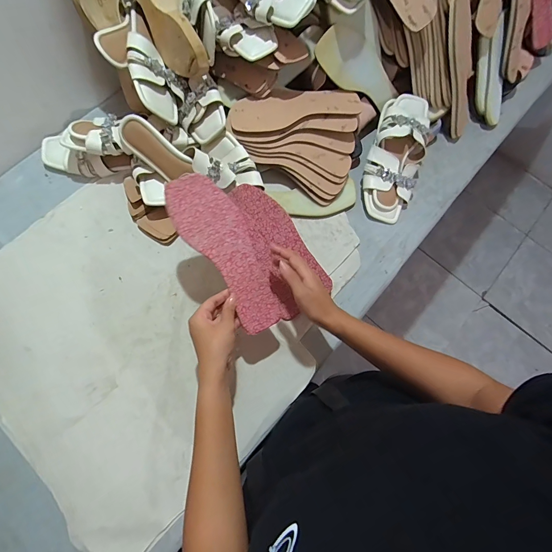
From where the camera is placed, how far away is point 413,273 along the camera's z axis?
1.452 metres

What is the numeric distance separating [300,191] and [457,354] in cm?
112.0

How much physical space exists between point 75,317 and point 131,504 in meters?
0.303

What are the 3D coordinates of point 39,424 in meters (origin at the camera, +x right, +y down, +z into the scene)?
(-0.359, 0.226, 0.490)

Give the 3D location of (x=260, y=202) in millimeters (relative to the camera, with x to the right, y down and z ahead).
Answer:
(-26, -127, 554)

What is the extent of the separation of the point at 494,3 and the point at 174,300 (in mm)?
802

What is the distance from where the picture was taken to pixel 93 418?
1.627 ft

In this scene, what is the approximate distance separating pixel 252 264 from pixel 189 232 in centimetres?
9.9

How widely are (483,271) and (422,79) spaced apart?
3.725 feet

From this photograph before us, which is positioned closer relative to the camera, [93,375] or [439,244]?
[93,375]

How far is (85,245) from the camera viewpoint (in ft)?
1.919

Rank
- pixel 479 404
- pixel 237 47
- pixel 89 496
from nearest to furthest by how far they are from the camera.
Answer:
pixel 479 404 < pixel 89 496 < pixel 237 47

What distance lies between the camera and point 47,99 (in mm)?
607

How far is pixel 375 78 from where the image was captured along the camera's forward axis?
621 millimetres

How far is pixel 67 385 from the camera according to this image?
0.510 m

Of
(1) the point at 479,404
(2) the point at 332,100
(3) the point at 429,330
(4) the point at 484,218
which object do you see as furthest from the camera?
(4) the point at 484,218

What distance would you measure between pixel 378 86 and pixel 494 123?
0.285 metres

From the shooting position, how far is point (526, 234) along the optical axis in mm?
1522

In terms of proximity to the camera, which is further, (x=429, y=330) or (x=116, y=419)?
(x=429, y=330)

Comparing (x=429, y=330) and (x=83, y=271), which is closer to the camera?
(x=83, y=271)

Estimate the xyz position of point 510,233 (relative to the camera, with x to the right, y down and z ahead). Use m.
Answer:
(1.107, -0.199, 1.519)

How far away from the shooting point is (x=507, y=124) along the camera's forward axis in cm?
70.3

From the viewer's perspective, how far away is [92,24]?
516 mm
